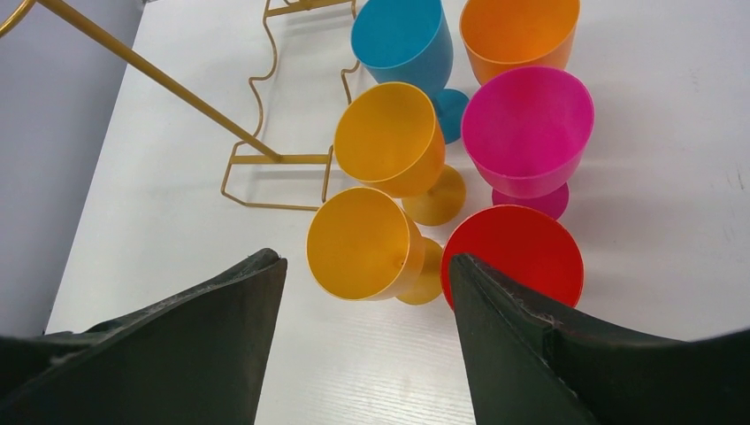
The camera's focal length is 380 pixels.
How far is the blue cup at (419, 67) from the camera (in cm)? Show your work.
Real size ≈ 6.8 cm
Opposite edges: (376, 80), (451, 59)
Apparent size = √((451 − 376)² + (80 − 59)²) = 78 px
Distance from the camera = focal length × real size / apparent size = 380 × 6.8 / 78 = 33.1 cm
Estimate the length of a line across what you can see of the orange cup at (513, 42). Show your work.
Real size ≈ 7.6 cm
Opposite edges: (463, 42), (572, 42)
Apparent size = 572 − 463 = 109 px
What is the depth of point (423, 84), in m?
0.329
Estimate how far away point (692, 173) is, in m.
0.347
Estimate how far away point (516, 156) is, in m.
0.338
